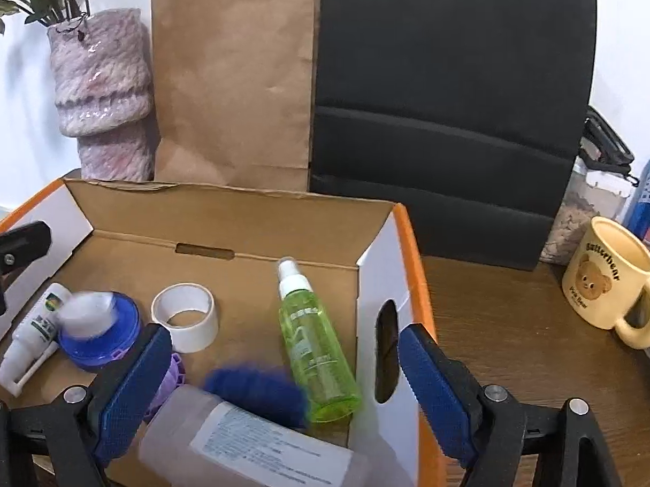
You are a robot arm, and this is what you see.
Would you be wrong to say the cardboard box at (152,238) is in neither the centre nor the right of the picture? -> no
Assuming x increases rightward, does the cardboard box at (152,238) have a larger x-coordinate than the image's centre pixel? -> no
